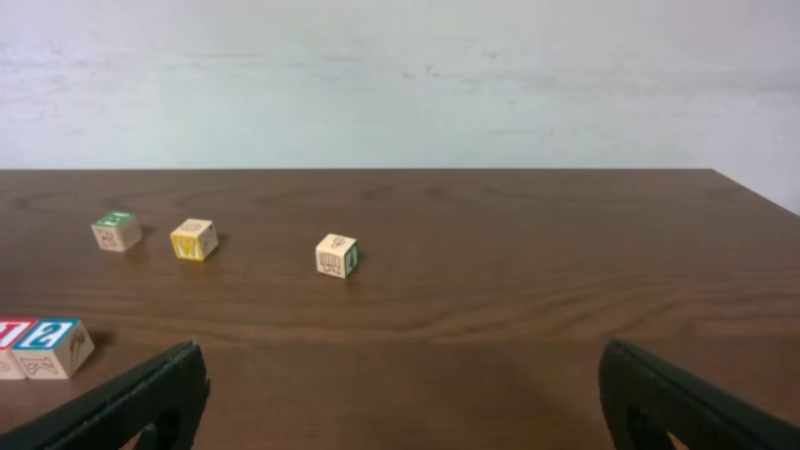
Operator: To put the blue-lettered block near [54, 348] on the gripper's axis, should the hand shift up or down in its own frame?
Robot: You'd move down.
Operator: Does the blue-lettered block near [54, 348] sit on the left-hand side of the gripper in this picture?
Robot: yes
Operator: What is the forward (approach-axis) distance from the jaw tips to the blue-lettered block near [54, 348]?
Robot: Close to 0.138 m.
